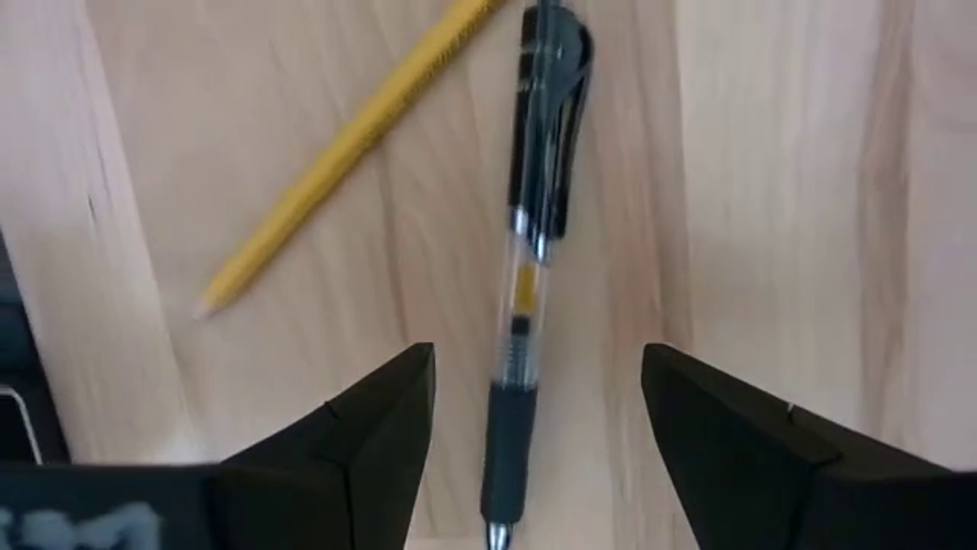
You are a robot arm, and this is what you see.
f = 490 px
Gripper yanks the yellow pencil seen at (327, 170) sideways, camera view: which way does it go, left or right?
Right
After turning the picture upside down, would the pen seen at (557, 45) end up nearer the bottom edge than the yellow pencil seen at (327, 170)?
Yes
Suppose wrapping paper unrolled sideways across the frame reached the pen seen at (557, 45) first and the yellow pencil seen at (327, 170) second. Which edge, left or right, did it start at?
Right
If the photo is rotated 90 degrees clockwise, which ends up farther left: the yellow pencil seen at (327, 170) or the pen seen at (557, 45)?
The yellow pencil
